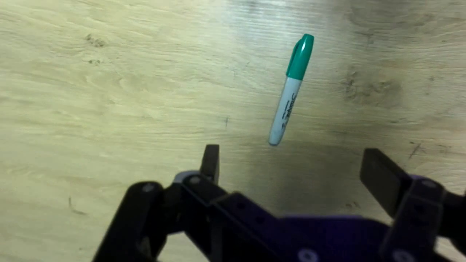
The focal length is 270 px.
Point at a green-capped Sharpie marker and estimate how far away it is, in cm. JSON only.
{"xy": [303, 47], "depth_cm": 30.7}
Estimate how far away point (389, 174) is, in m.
0.130
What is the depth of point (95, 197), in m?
0.426
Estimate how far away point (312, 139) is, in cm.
35.2
